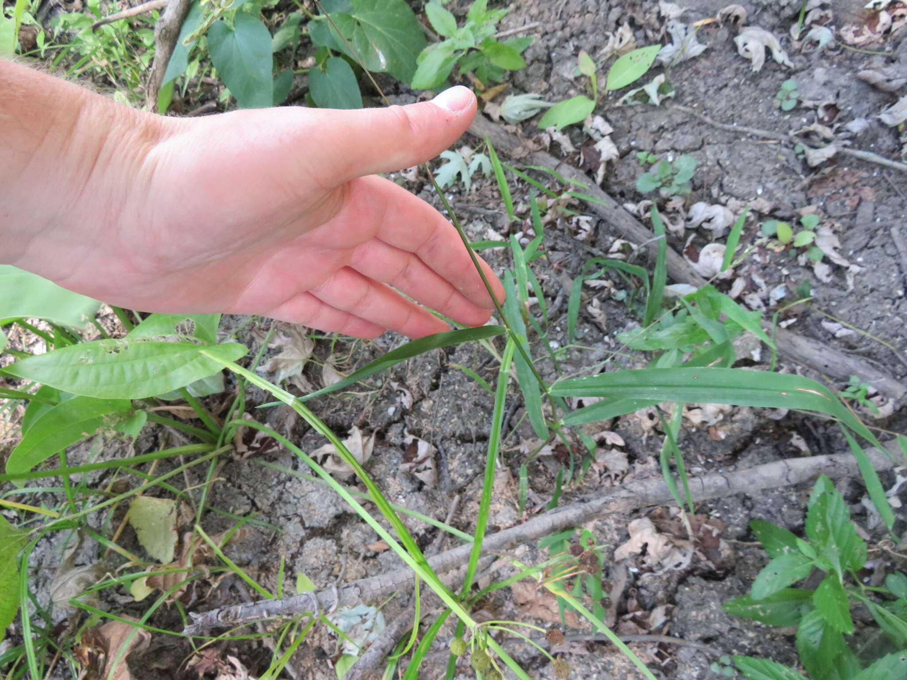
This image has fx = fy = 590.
### what depth is the broad green leaf at pixel (412, 353) at
(a) 28.3 centimeters
(b) 53.0 centimeters
a

### I want to know how far the green grass blade at pixel (490, 468) is from the camera.
(a) 17.5 centimeters
(b) 36.2 centimeters
(c) 25.2 centimeters
(d) 12.2 centimeters
c

### What's the camera depth reading for the fallen twig at pixel (542, 529)?
(a) 213.6 centimeters
(b) 28.7 centimeters
(c) 109.4 centimeters
(d) 56.0 centimeters
b

### What is the range offset of the pale dried leaf fragment at pixel (155, 526) behind the point at (49, 249)?
(a) 10.8 centimeters
(b) 7.7 centimeters
b

### Which is the more faraway one, the point at (385, 210) or the point at (153, 126)?
(a) the point at (385, 210)
(b) the point at (153, 126)
a

### Using depth, how far is the fallen twig at pixel (542, 529) from the broad green leaf at pixel (412, 353)?
(a) 10.6 centimeters
(b) 5.9 centimeters
(c) 18.8 centimeters
a

### How far off is the pale dried leaf fragment at pixel (155, 526) from the green grass blade at pixel (490, 468)?
(a) 40.5 centimeters
(b) 10.5 centimeters
(c) 20.6 centimeters
(d) 5.3 centimeters
c

